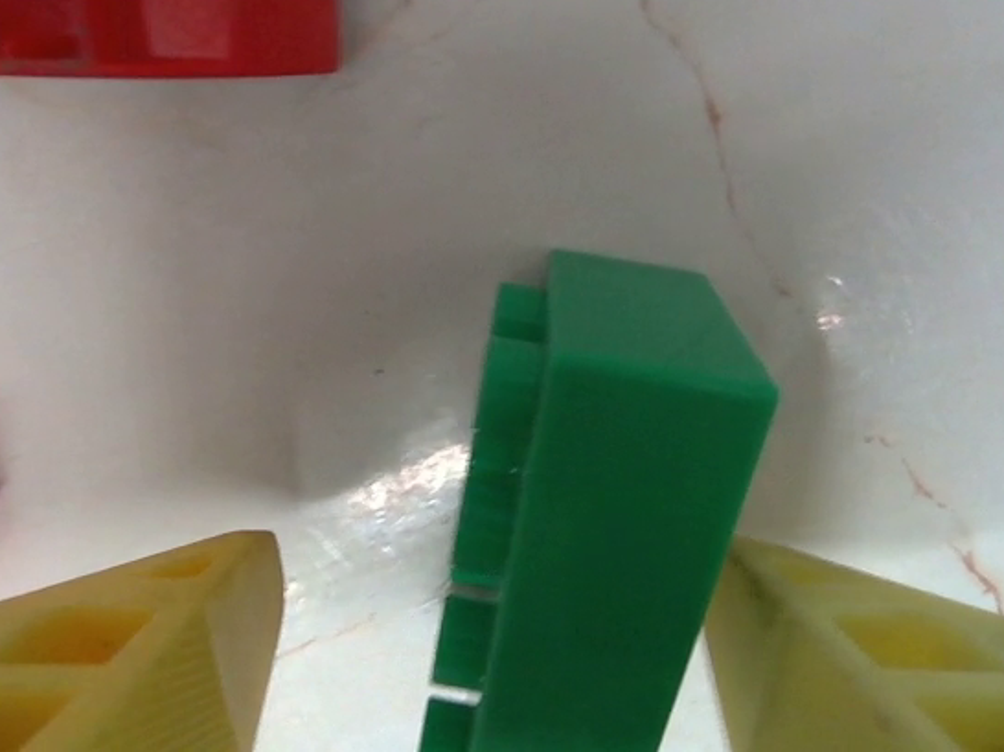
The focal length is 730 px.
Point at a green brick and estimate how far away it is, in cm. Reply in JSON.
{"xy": [627, 401], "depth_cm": 6.2}
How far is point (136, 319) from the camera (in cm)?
9.5
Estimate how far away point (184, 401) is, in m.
0.099
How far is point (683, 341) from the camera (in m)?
0.068
